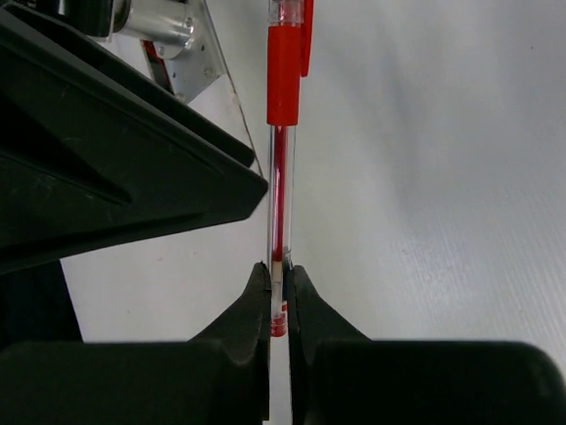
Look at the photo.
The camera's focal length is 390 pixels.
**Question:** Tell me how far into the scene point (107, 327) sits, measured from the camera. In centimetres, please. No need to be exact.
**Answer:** About 71 cm

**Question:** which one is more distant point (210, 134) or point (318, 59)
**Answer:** Point (318, 59)

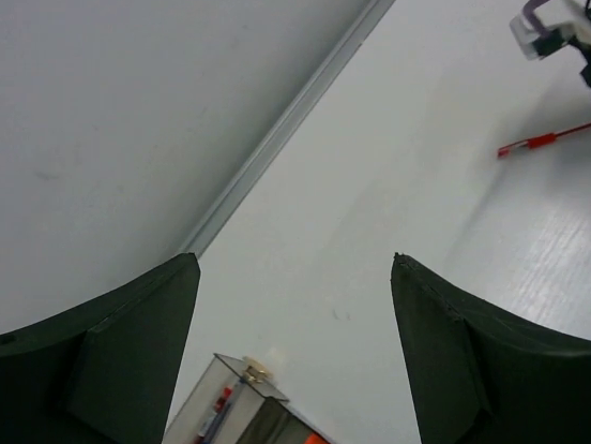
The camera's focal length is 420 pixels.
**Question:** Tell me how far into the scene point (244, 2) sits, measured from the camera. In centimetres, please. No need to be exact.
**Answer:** About 56 cm

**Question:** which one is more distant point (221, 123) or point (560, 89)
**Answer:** Point (221, 123)

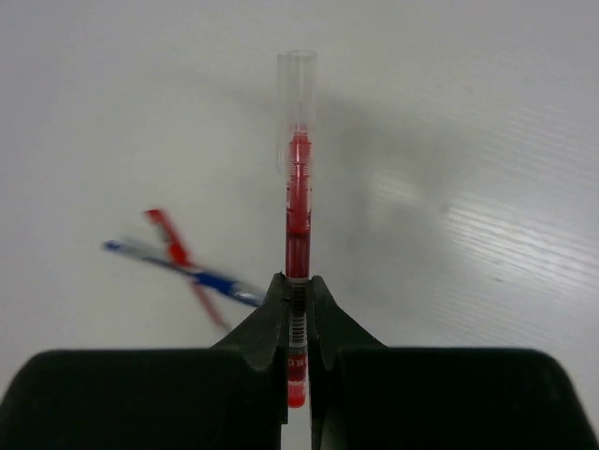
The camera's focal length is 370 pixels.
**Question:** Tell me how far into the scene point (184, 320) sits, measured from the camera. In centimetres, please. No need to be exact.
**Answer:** About 31 cm

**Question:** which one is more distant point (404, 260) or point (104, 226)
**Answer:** Point (104, 226)

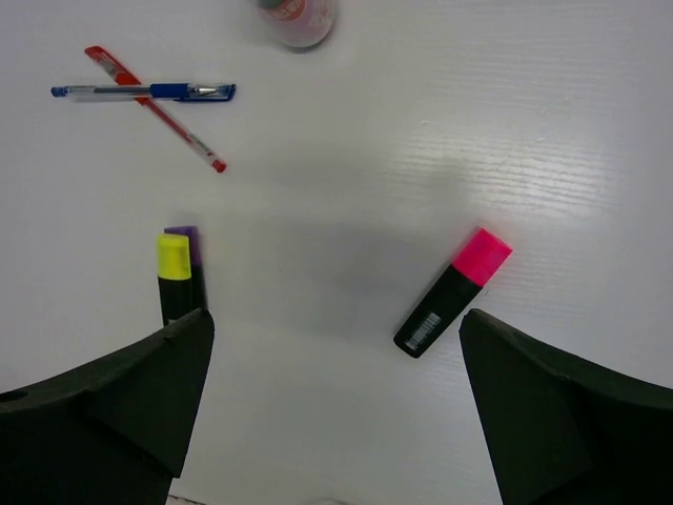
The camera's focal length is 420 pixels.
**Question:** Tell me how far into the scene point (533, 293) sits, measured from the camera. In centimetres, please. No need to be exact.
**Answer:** About 29 cm

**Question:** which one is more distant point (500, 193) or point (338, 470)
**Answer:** Point (338, 470)

